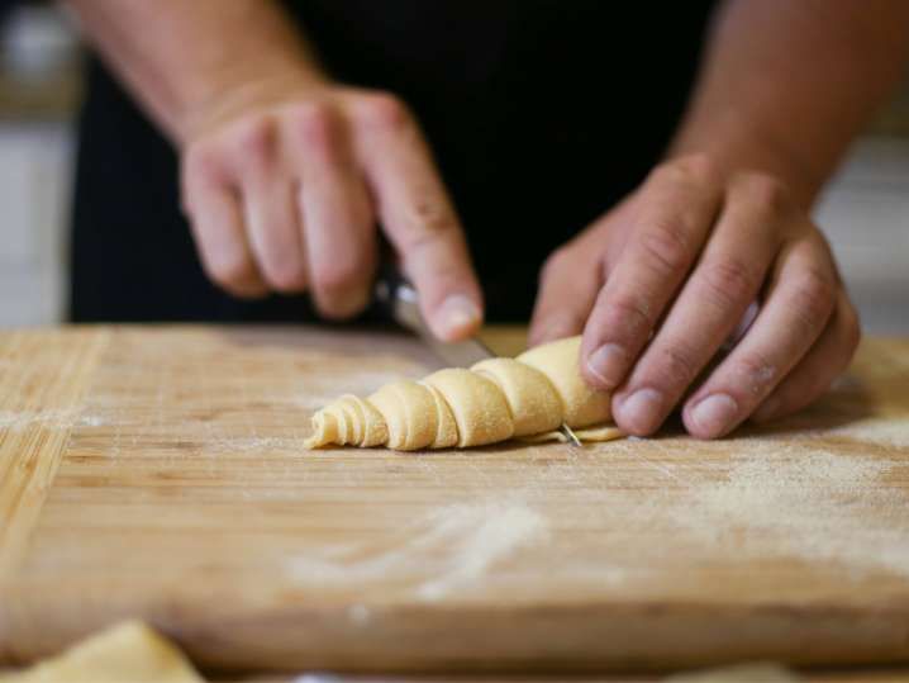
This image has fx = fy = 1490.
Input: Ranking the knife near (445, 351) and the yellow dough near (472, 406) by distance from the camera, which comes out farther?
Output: knife
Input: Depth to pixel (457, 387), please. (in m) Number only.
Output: 0.446
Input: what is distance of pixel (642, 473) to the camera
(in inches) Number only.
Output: 16.8
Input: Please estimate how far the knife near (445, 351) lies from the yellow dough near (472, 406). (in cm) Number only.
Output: 8.6
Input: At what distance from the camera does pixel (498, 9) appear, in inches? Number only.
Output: 24.3
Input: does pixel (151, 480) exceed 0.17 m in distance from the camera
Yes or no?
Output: Yes
